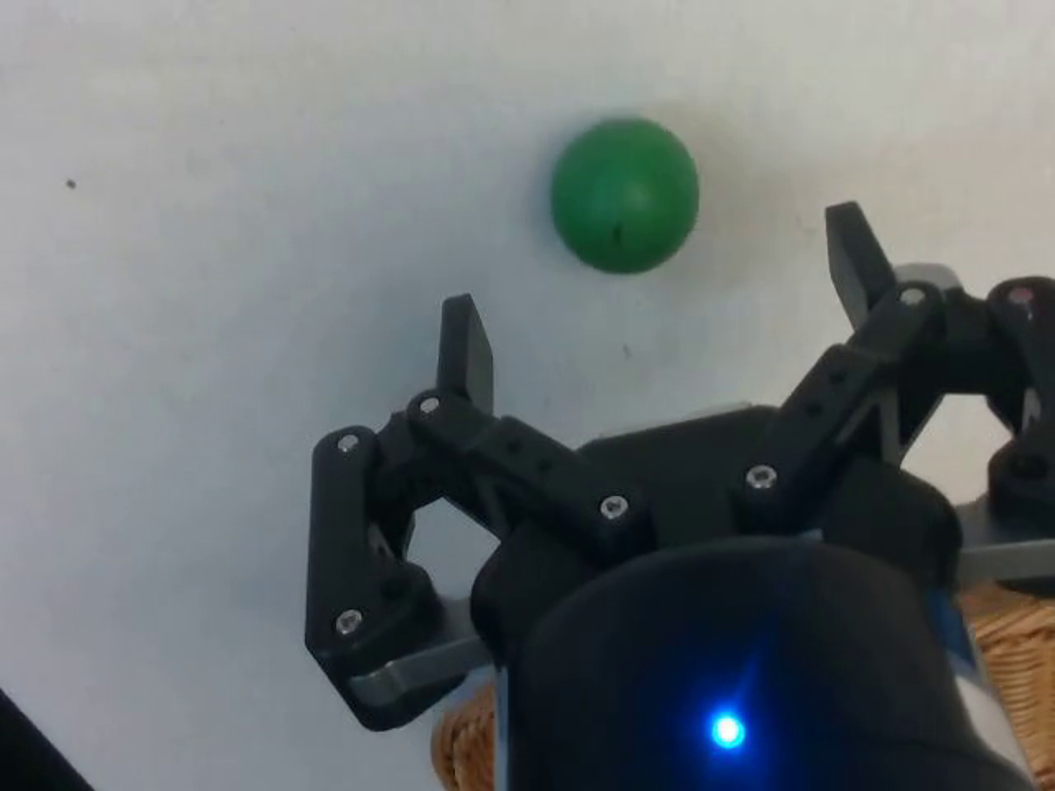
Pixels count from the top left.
Operator: Give me the depth of the green ball located at [623, 196].
(A) 157 mm (B) 272 mm
Robot: (B) 272 mm
Operator: How broad is the green ball located at [623, 196]?
(A) 41 mm (B) 23 mm
Robot: (A) 41 mm
Operator: Tell me the distance between the camera and the woven basket located at [1012, 625].
(A) 99 mm (B) 346 mm (C) 185 mm (D) 645 mm
Robot: (B) 346 mm
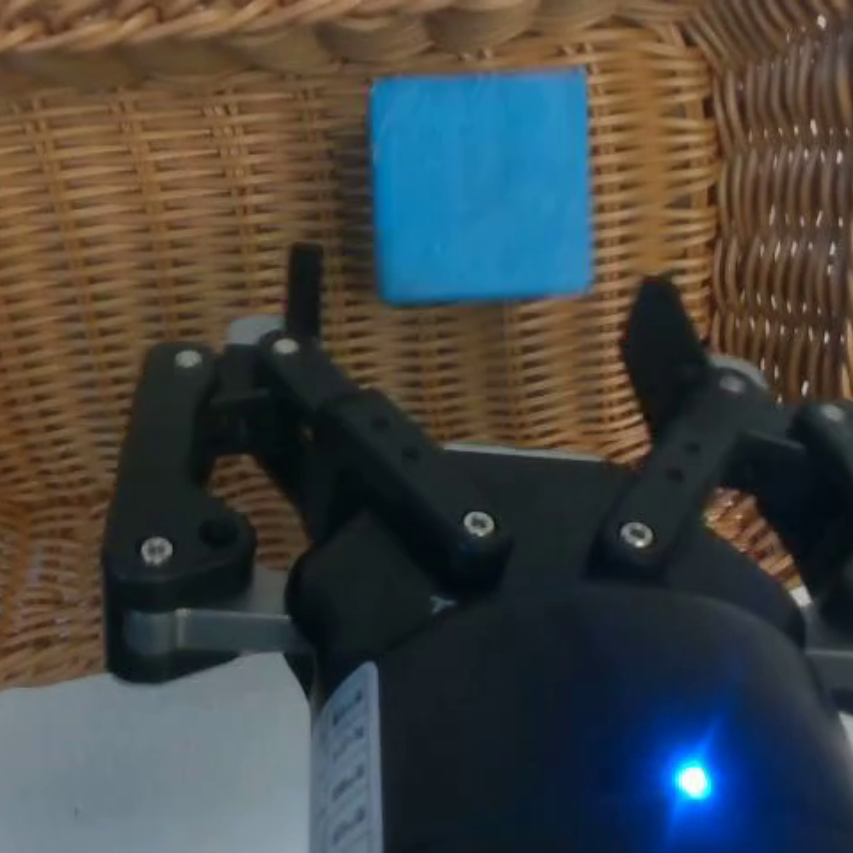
Operator: Give me the depth of the basket located at [31, 191].
(A) 299 mm (B) 1209 mm (C) 2432 mm (D) 601 mm
Robot: (A) 299 mm
Operator: How broad is the blue cube located at [480, 159]?
(A) 50 mm (B) 30 mm
Robot: (A) 50 mm
Operator: Tell me the distance between the camera and the blue cube located at [480, 159].
(A) 248 mm (B) 129 mm (C) 67 mm
Robot: (A) 248 mm
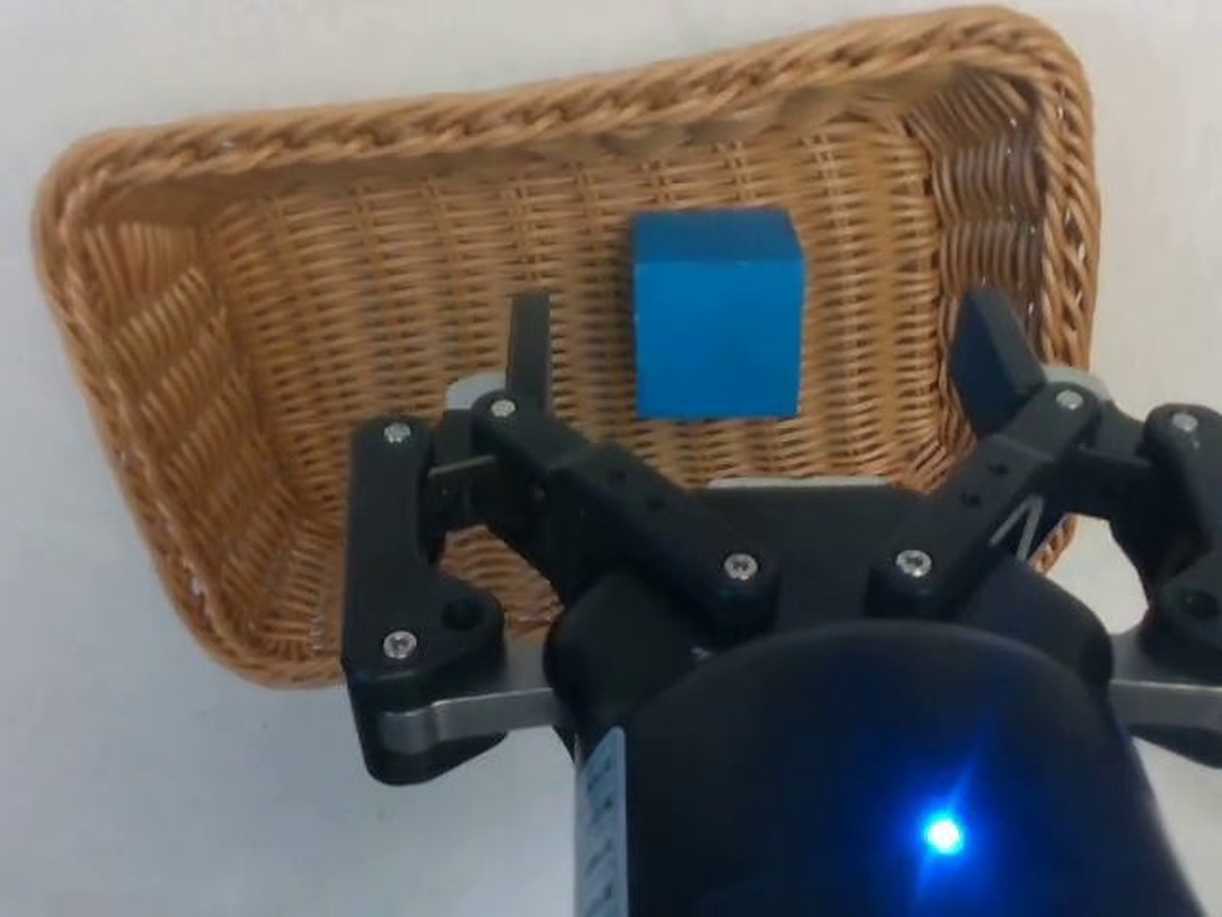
Operator: Give me the depth of the blue cube located at [718, 276].
(A) 330 mm (B) 708 mm
Robot: (A) 330 mm
Operator: Tell me the distance between the camera and the wicker basket located at [270, 277].
(A) 190 mm (B) 95 mm (C) 382 mm (D) 766 mm
Robot: (C) 382 mm
